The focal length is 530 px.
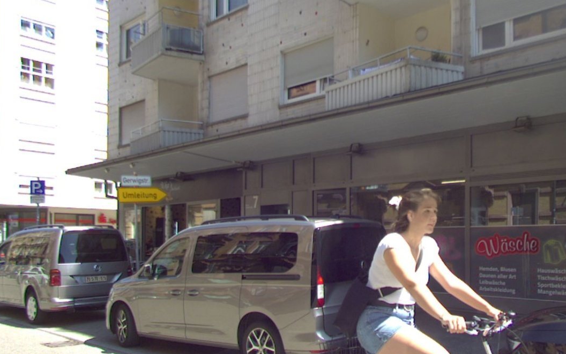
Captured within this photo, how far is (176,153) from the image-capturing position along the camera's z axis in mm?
13513

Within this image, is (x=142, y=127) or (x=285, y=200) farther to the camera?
(x=142, y=127)

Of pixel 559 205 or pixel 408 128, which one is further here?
pixel 559 205

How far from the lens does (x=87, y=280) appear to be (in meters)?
10.0

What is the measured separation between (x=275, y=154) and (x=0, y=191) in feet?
70.4

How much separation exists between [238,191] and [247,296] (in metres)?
8.49

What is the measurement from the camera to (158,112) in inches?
673

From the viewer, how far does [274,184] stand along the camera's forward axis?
44.9ft

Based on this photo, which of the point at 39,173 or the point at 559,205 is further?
the point at 39,173

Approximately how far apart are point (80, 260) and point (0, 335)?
1.72 meters

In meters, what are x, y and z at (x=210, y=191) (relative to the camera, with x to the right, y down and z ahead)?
(-2.01, 0.42, 15.38)

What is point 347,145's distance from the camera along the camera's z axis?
11804mm

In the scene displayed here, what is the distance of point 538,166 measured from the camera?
879cm

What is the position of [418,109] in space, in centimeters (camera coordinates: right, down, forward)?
(229, -110, 896)

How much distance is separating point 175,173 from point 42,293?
23.3 ft

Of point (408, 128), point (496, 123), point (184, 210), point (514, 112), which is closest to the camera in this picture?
point (514, 112)

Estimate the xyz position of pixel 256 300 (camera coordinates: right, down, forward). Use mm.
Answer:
(-293, 1359, 6002)

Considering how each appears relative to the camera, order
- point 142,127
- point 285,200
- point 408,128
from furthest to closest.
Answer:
point 142,127, point 285,200, point 408,128

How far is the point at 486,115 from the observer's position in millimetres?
9057

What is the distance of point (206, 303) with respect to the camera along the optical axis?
6.46 meters

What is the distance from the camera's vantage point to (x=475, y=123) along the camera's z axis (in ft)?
31.3

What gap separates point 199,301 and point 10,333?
4.83 meters

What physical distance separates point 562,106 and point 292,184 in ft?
21.6
